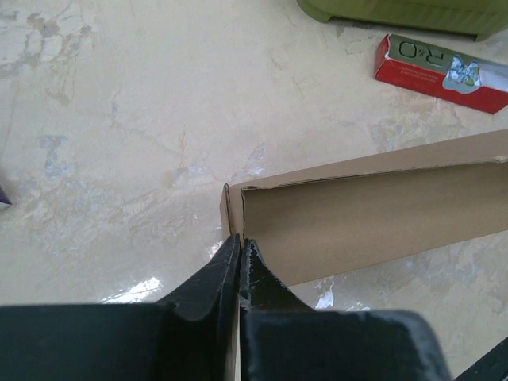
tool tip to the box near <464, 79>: 41.9 centimeters
